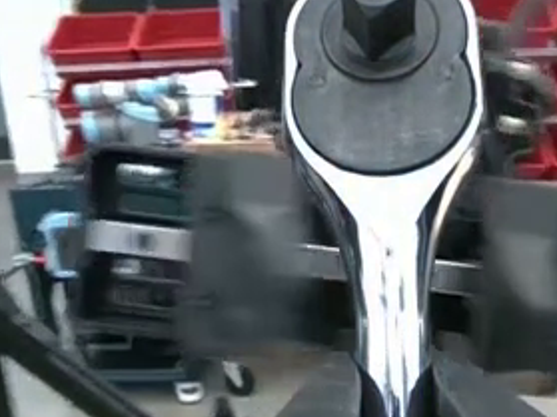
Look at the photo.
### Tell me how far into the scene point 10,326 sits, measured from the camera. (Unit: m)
0.46 m

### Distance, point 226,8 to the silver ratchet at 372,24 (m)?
3.87 m

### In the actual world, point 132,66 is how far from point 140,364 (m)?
1.85 m

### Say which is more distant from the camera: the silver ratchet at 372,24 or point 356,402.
the silver ratchet at 372,24

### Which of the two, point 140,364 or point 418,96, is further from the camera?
point 140,364

